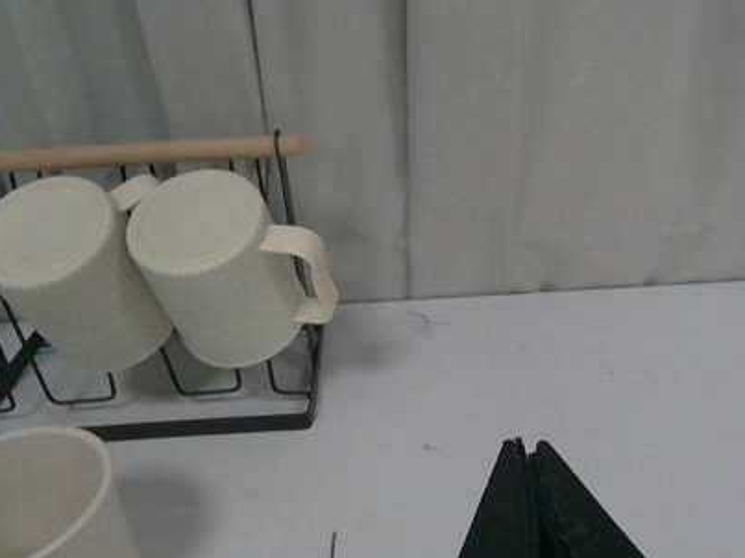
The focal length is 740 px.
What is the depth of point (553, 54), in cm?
48.9
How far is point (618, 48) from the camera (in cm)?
49.1
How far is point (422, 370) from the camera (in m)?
0.534
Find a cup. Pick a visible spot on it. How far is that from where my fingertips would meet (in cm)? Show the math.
Where the fingertips would meet: at (495, 455), depth ≈ 10.0 cm
Cup: at (48, 244), depth ≈ 37.9 cm
Forward = object depth − fingertip depth = 37.9 − 10.0 = 27.9 cm
Right of the fingertips ≈ -20.9 cm
Down from the fingertips ≈ -4.6 cm
Straight-line distance = √(forward² + right² + down²) = √(27.9² + (-20.9)² + (-4.6)²) = 35.2 cm
